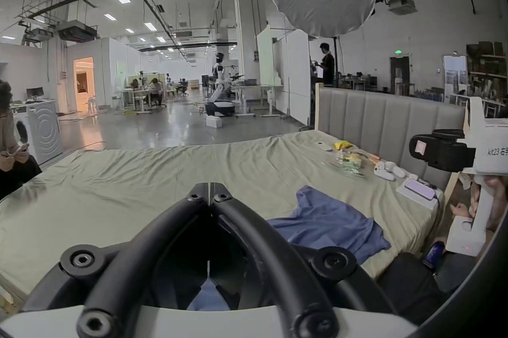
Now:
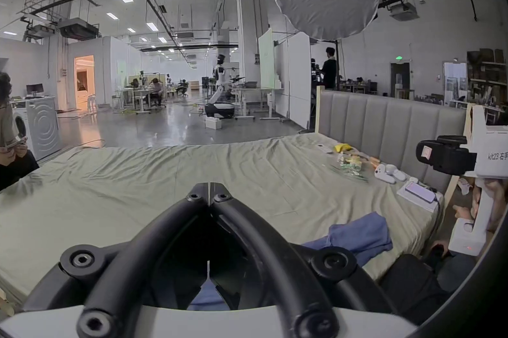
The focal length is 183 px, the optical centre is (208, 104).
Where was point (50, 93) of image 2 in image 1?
[50, 96]
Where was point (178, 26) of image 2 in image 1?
[176, 25]
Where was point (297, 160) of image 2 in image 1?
[297, 158]
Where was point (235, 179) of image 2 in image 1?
[234, 178]
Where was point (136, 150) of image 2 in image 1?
[137, 151]
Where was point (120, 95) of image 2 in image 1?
[120, 96]
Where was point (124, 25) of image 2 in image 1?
[122, 25]
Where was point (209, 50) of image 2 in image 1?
[208, 48]
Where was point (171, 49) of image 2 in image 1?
[170, 48]
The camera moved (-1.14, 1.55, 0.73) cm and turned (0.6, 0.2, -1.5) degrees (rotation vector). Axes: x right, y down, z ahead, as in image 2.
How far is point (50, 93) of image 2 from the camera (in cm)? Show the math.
Match in image 1: (50, 96)
Lens distortion: too large to triangulate
Depth by eye ≈ 560.3 cm
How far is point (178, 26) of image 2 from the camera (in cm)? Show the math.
Match in image 1: (176, 25)
Lens distortion: too large to triangulate
Depth by eye ≈ 848.5 cm
